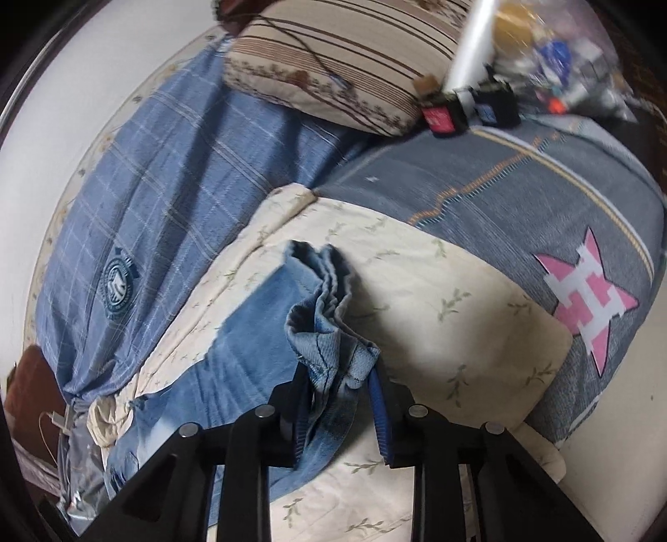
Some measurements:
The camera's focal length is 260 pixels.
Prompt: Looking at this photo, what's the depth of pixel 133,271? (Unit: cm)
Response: Roughly 42 cm from the viewpoint.

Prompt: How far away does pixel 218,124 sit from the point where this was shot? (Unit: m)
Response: 0.38 m from the camera.

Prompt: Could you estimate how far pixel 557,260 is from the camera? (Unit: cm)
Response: Roughly 13 cm.

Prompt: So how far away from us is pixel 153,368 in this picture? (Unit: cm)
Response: 40 cm, roughly.

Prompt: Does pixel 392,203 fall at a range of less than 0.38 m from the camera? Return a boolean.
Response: True

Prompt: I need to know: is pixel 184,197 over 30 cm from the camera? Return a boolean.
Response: True

